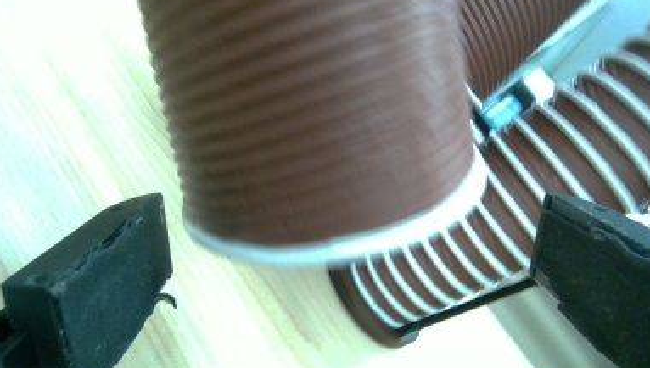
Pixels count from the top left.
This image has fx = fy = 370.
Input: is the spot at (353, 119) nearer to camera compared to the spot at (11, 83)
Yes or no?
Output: Yes.
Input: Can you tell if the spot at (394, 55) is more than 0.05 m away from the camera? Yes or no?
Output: Yes.
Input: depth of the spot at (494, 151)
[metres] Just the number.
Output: 0.23
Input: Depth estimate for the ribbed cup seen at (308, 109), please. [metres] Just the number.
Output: 0.07
